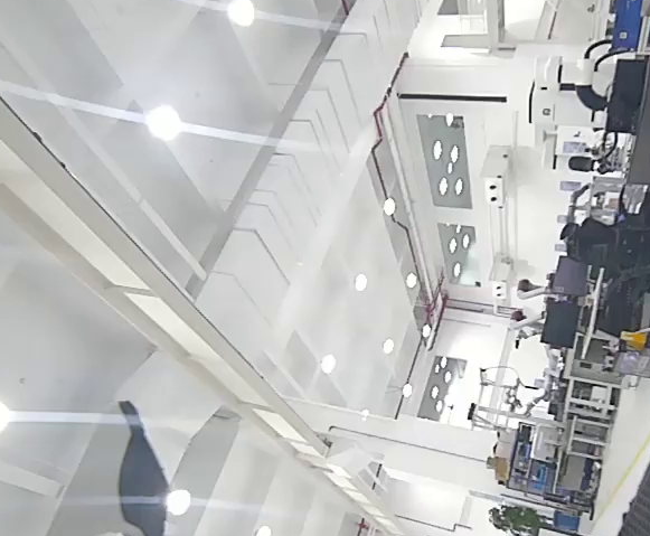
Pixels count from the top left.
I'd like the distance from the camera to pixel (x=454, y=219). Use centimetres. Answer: about 663.7 cm
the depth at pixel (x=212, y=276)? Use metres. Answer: about 4.663 m
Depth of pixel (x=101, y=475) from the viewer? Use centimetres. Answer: about 10.0 cm
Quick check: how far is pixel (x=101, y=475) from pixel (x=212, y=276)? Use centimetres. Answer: about 465.4 cm
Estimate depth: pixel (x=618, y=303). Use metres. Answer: about 4.289 m
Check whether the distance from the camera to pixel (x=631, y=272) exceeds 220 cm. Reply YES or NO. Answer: YES
